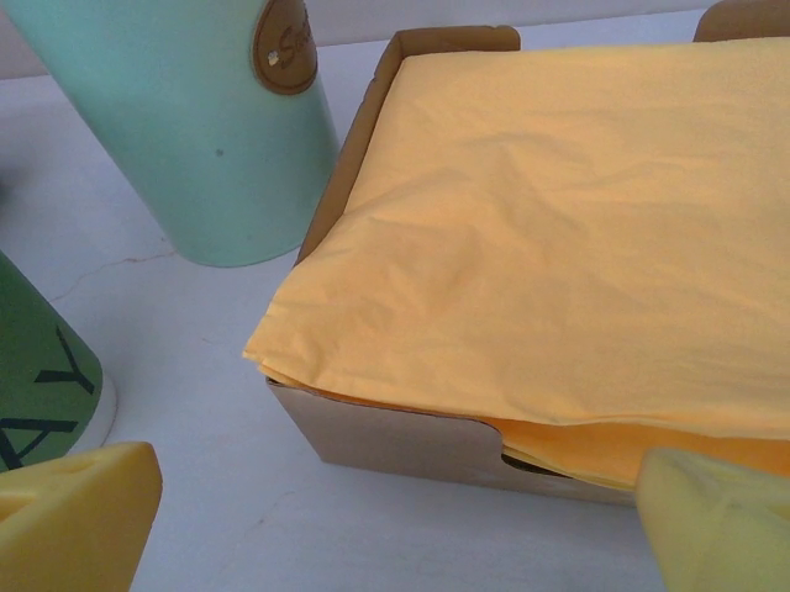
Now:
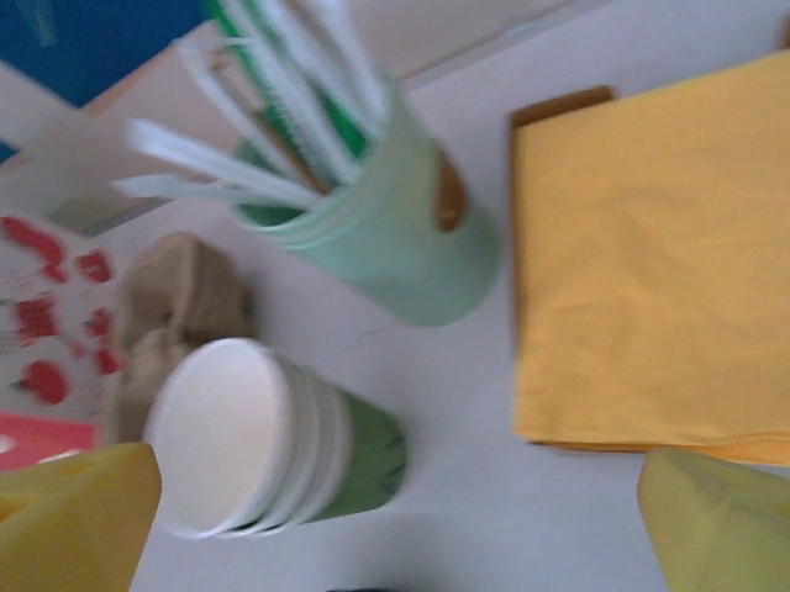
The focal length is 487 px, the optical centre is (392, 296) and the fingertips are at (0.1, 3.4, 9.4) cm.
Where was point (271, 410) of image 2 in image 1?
out of view
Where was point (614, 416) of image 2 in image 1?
[420, 367]
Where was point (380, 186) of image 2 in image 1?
out of view
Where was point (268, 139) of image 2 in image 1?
out of view
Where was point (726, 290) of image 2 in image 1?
[608, 247]
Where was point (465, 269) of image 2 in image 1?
[278, 177]
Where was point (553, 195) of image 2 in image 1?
[422, 120]
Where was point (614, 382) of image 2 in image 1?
[432, 324]
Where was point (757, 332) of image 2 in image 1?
[640, 298]
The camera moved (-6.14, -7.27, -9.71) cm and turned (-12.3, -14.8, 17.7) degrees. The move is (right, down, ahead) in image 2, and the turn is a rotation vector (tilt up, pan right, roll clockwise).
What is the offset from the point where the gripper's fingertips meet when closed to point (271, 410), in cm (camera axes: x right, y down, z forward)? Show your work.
In image 1: out of view, so can't triangulate
Depth by eye ≈ 21.9 cm
Right of the camera = (x − centre x) × depth / focal length = (271 − 392) × 21.9 / 487 = -5.4 cm
Down from the camera = (y − centre y) × depth / focal length = (410 − 296) × 21.9 / 487 = 5.1 cm
From the fingertips = (right, down, depth) − fingertips = (-5.4, 5.1, 21.9) − (0.1, 3.4, 9.4) = (-5.5, 1.7, 12.5) cm
Would the fingertips close on that exact spot? no
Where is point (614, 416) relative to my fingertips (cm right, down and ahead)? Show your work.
In image 1: (420, 367)
Lens distortion: small
Corrected for the turn = (420, 367) rotated by (12.3, 14.8, -17.7) degrees = (554, 231)
Shift in y = 231 − 416 = -185 px
Pixels from centre = 231 − 296 = -65 px
Depth = (focal length × move down − pixels from centre × move ahead) / shift = (487 × (-7.27) − (-65) × (-9.71)) / (-185) = (-3540.49 − 631.15) / (-185) = -4171.64 / (-185) = 22.5 cm
Right of the camera = (x − centre x) × depth / focal length = (614 − 392) × 22.5 / 487 = 10.3 cm
Down from the camera = (y − centre y) × depth / focal length = (416 − 296) × 22.5 / 487 = 5.5 cm
From the fingertips = (right, down, depth) − fingertips = (10.3, 5.5, 22.5) − (0.1, 3.4, 9.4) = (10.2, 2.1, 13.1) cm
Would the fingertips close on that exact spot? no
